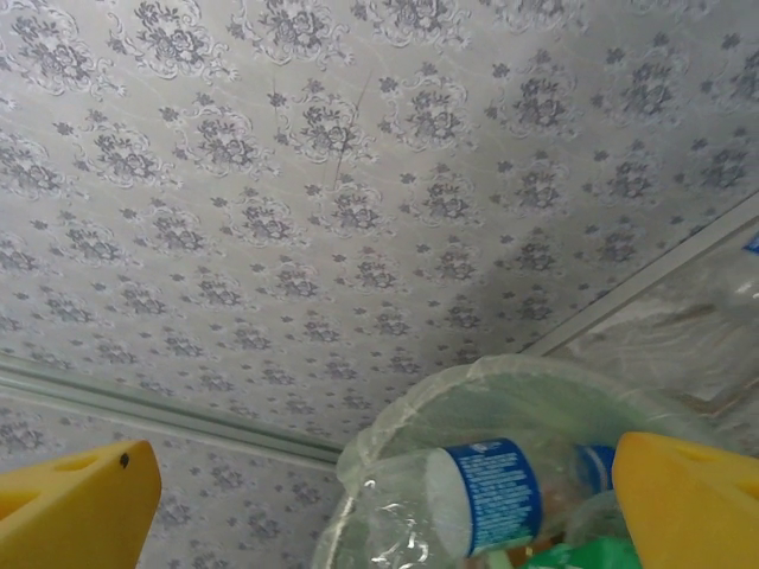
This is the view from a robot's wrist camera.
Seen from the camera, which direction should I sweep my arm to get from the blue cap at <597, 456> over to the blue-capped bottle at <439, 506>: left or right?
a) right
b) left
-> b)
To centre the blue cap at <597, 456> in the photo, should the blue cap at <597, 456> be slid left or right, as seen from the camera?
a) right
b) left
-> b)
